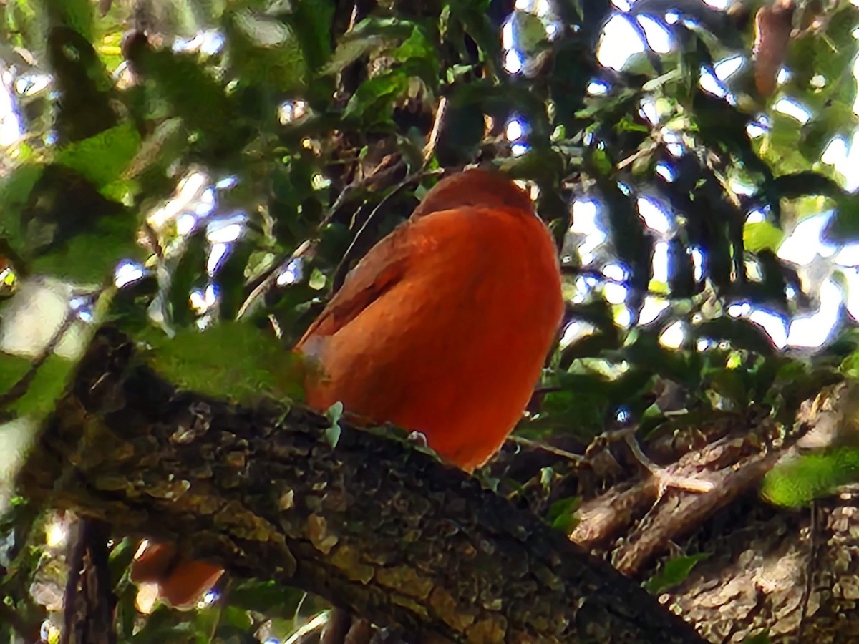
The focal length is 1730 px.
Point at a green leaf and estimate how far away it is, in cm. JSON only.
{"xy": [228, 363], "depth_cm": 46.0}
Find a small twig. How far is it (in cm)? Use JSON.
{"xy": [366, 227], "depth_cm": 69.5}
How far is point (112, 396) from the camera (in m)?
0.499
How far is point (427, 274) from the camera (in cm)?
68.0
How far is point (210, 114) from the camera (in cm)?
50.9
